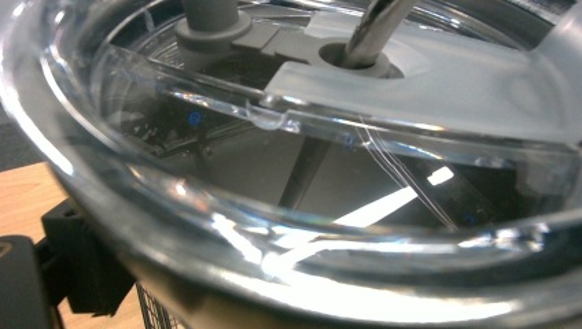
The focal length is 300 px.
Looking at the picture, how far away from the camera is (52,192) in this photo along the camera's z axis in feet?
1.14

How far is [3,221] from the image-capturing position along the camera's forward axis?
31.7 centimetres

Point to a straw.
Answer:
(378, 26)

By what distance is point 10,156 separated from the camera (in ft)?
3.88

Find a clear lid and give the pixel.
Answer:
[288, 137]

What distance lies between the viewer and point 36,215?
325 millimetres

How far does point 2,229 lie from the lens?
31.1cm

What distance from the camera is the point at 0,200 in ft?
1.10
